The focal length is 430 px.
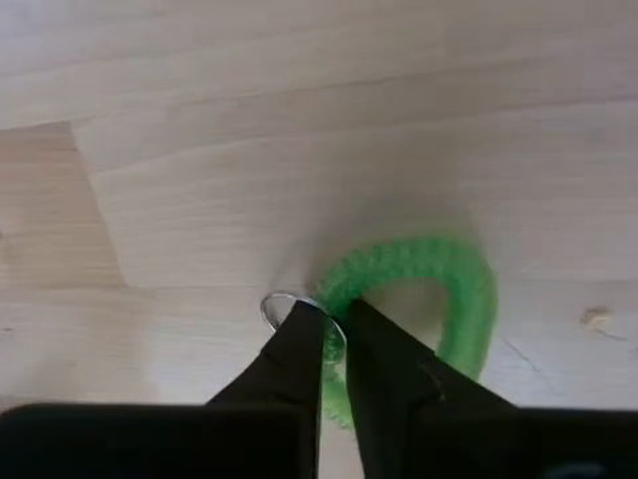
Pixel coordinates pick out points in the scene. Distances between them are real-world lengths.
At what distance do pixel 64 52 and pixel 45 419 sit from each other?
3.54 inches

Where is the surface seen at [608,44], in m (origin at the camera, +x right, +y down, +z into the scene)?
(0.050, -0.034, 0.078)

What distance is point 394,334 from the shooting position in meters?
0.084

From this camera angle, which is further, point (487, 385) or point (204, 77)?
point (487, 385)

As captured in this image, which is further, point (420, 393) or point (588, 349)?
point (588, 349)

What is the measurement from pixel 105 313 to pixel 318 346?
0.267 feet

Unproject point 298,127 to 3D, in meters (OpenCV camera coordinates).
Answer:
(-0.005, -0.024, 0.093)

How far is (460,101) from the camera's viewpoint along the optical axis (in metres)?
0.086

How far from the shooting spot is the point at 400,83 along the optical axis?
0.086 metres

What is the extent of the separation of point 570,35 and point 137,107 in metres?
0.088

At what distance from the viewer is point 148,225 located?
0.361 feet

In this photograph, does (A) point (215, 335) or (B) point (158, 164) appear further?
(A) point (215, 335)

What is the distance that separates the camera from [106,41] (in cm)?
9.1

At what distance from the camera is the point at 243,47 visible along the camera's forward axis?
0.087 m

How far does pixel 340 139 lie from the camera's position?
3.65 inches

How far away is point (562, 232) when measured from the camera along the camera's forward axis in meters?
0.094

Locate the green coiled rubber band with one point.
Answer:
[436,289]

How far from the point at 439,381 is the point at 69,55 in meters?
0.101
